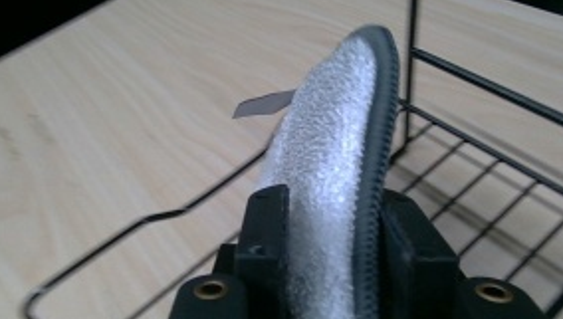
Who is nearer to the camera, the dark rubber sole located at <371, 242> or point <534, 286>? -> the dark rubber sole located at <371, 242>
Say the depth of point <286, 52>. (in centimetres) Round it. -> approximately 33 centimetres
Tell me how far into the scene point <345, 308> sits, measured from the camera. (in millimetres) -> approximately 78 millimetres
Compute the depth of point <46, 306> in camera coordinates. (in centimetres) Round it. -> approximately 22 centimetres
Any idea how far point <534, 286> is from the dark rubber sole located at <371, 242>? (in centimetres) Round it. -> approximately 14 centimetres
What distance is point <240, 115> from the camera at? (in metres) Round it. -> approximately 0.29 metres
